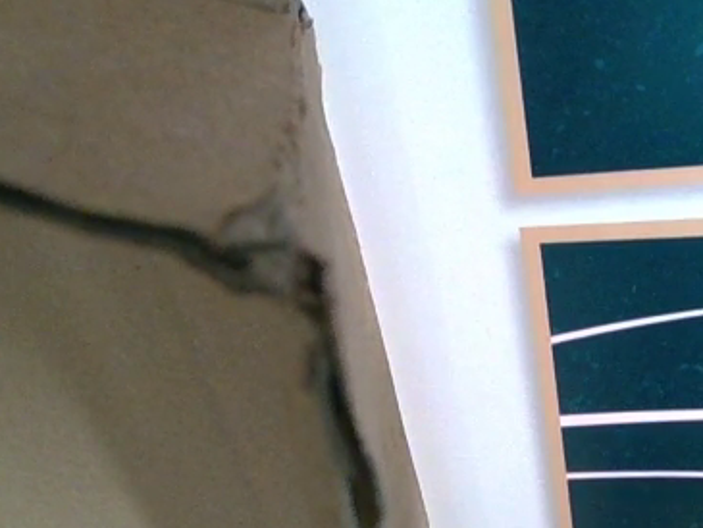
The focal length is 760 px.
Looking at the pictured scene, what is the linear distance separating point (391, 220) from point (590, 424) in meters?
0.201

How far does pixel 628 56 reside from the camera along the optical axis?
1.260ft

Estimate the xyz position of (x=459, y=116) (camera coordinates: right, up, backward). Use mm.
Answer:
(60, 81, -426)

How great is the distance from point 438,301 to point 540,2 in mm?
194

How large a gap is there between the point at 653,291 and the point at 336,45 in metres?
0.233

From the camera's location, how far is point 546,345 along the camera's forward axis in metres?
0.491

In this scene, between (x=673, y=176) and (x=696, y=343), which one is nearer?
(x=673, y=176)

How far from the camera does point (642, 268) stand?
44.2cm

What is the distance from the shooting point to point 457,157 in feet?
1.440

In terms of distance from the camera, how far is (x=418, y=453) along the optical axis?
0.577m

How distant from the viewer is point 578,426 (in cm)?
51.9

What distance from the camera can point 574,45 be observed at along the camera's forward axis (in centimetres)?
38.9

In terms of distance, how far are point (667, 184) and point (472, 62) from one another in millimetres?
124

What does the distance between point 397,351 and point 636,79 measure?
0.769 feet

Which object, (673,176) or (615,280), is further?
(615,280)

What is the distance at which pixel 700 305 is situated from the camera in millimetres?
443

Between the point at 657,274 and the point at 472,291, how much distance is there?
0.366ft

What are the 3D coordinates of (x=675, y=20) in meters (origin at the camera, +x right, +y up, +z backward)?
(0.155, 0.116, -0.369)

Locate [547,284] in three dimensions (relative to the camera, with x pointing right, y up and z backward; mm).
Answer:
(121, -13, -466)

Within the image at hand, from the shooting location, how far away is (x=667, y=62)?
14.96 inches

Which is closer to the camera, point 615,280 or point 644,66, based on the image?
point 644,66
